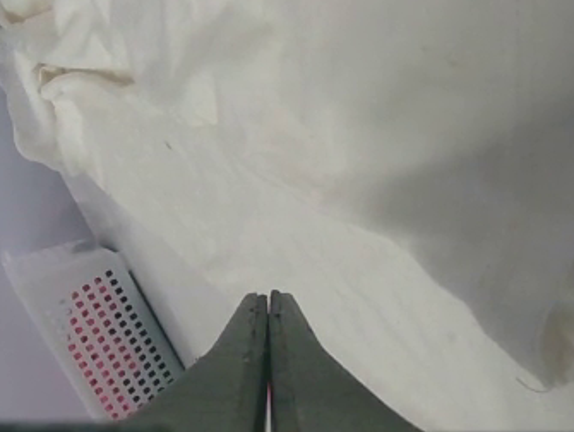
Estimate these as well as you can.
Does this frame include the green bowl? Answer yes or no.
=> No.
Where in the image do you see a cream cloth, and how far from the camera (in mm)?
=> (377, 64), 145 millimeters
